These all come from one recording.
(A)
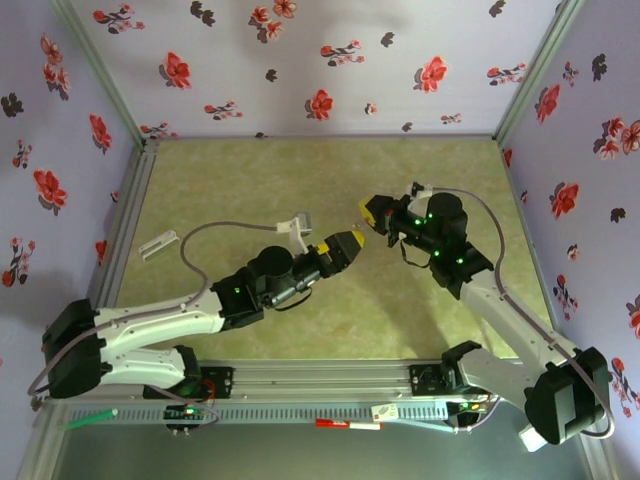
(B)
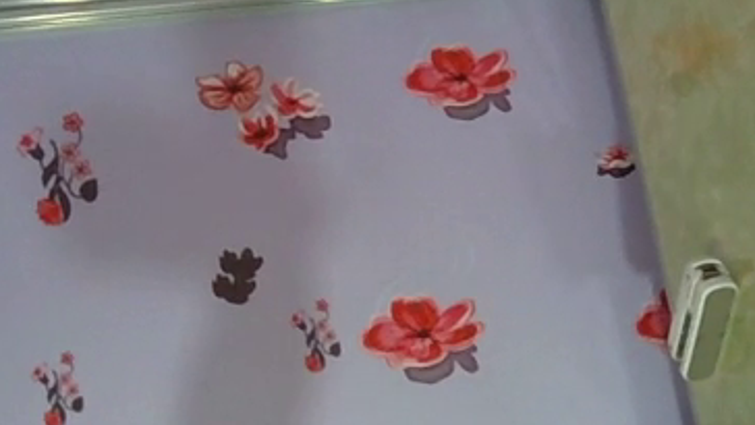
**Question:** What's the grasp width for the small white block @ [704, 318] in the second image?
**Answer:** 4.5 centimeters

